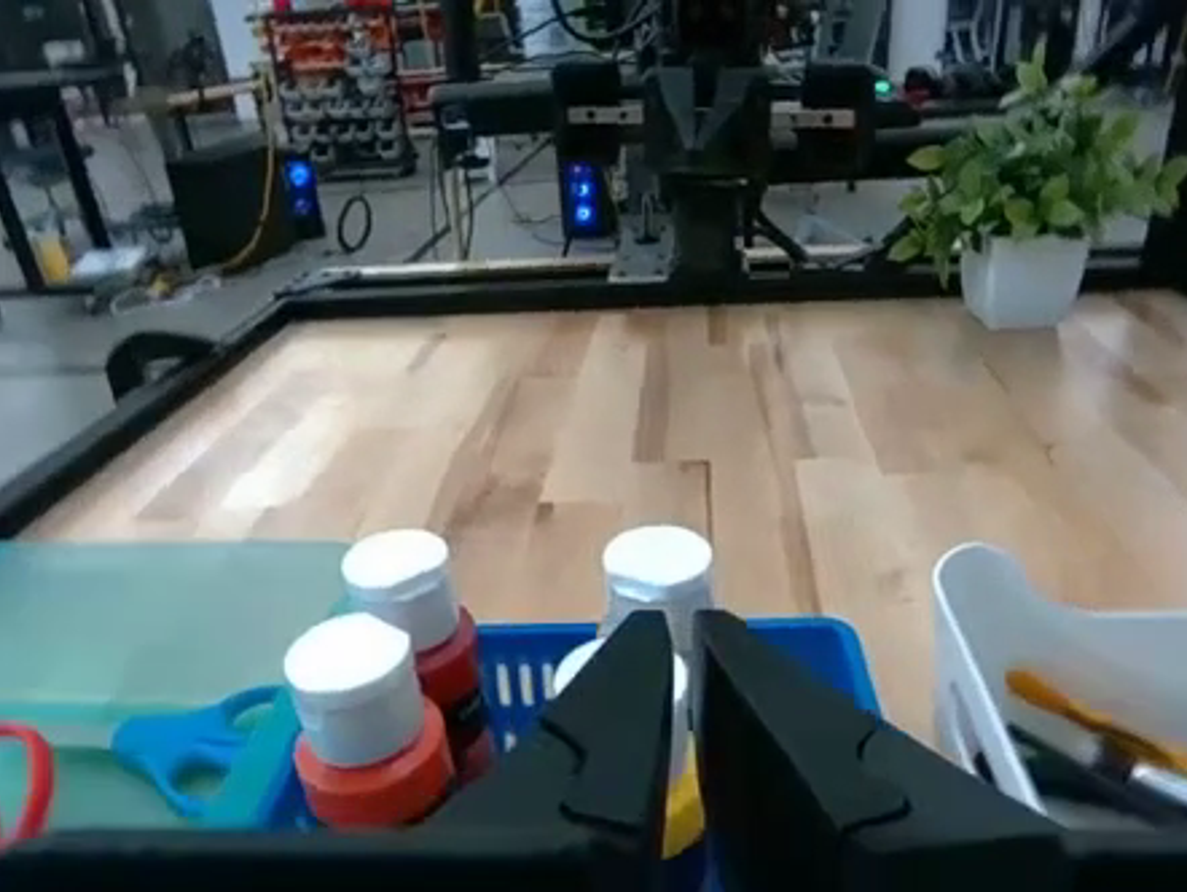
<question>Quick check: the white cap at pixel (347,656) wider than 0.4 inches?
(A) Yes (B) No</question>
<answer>(A)</answer>
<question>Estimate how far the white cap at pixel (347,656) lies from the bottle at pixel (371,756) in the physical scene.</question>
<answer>0.8 inches</answer>
